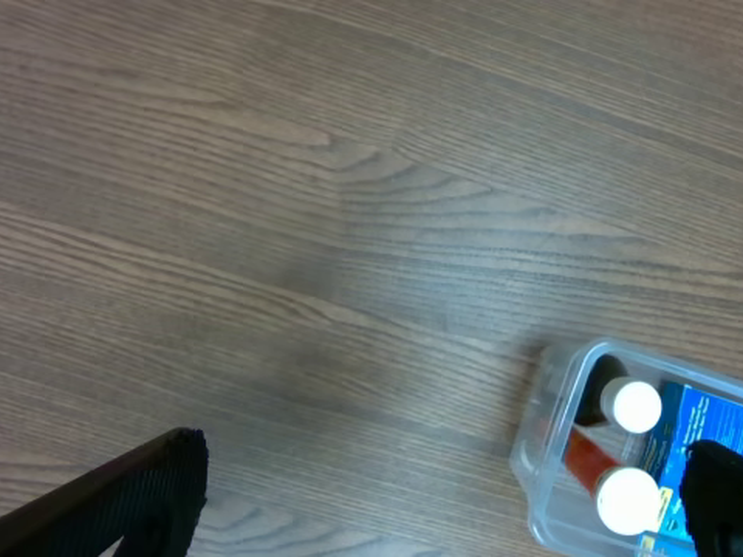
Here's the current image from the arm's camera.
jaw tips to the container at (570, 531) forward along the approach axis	15.4 cm
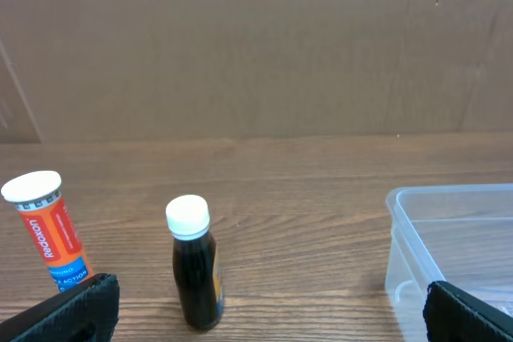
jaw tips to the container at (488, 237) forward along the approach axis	16.6 cm
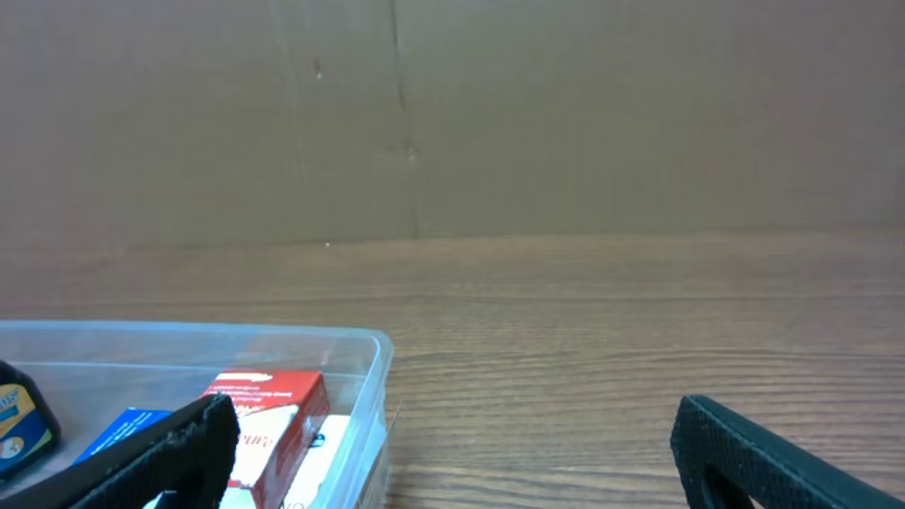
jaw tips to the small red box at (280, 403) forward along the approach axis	13.0 cm
